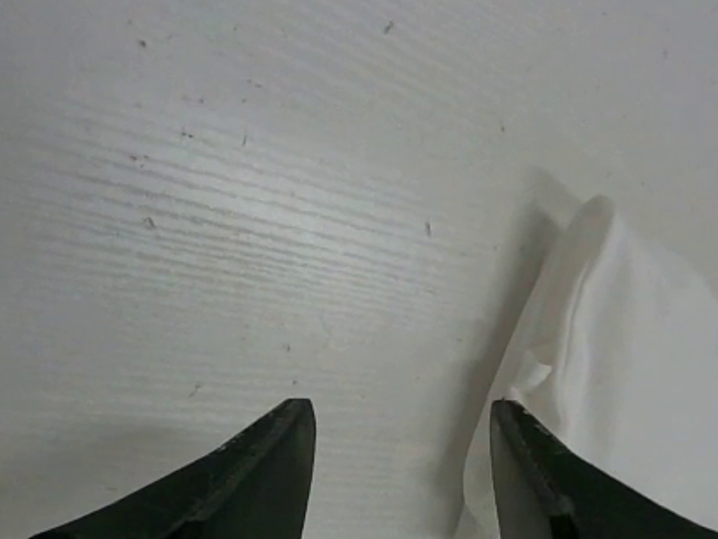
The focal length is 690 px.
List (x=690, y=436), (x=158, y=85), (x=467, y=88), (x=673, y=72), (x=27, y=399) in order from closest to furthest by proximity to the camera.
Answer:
(x=27, y=399) → (x=158, y=85) → (x=467, y=88) → (x=690, y=436) → (x=673, y=72)

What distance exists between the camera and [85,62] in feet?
0.587

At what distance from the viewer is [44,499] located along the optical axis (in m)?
0.166

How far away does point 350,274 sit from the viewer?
8.42 inches

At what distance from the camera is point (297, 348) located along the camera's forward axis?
203 millimetres

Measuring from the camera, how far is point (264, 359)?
0.648 ft

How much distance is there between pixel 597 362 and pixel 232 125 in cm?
14.7

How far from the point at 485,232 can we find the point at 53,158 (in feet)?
0.452

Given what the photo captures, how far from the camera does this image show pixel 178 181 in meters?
0.189

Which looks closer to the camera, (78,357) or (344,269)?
(78,357)

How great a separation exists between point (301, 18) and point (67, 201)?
0.086 m

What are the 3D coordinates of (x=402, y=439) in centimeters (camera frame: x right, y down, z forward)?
(1.4, 5.6, 22.0)

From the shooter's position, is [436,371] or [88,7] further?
[436,371]

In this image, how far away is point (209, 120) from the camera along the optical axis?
19.4 cm

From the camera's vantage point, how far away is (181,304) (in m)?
0.187

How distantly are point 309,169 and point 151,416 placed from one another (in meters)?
0.084

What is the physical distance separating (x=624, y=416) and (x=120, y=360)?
0.181 meters

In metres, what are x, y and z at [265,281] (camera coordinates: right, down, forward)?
(-0.026, 0.004, 0.199)

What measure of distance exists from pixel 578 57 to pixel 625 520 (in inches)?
9.25

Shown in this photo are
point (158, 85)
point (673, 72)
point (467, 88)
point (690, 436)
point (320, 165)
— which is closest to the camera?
point (158, 85)

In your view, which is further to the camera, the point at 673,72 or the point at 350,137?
the point at 673,72

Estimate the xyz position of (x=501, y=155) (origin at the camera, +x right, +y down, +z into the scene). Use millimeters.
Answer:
(52, -41, 249)

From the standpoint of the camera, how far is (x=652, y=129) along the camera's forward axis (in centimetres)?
29.7
